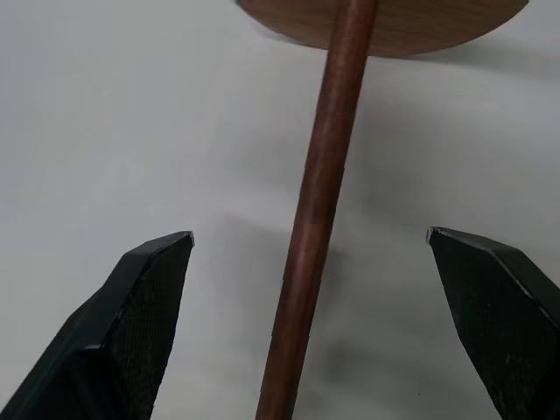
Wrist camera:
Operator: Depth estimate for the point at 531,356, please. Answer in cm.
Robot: 6.1 cm
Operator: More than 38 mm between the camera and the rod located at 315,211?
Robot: yes
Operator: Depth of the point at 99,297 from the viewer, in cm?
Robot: 6.3 cm
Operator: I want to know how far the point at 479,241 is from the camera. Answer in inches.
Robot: 3.2 in
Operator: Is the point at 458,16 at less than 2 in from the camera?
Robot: no
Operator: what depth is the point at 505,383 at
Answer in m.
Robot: 0.068 m
